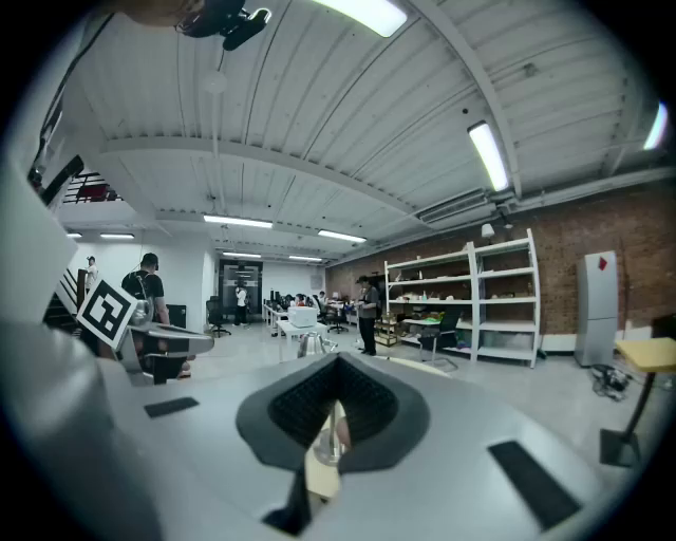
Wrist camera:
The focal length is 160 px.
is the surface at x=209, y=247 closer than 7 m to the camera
Yep.
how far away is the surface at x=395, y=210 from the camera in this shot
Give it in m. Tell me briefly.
Close to 2.64 m.
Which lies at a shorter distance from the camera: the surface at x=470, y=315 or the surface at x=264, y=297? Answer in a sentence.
It looks like the surface at x=470, y=315 is nearer.
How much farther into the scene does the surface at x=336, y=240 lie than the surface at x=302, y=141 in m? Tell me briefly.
Looks like 3.18 m.
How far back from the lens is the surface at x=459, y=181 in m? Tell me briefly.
Close to 1.92 m.
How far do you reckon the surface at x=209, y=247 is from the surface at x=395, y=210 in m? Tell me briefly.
roughly 4.81 m
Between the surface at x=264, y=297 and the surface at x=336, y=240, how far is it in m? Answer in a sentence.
It comes to 3.04 m.
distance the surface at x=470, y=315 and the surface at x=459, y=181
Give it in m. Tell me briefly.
Roughly 2.36 m.
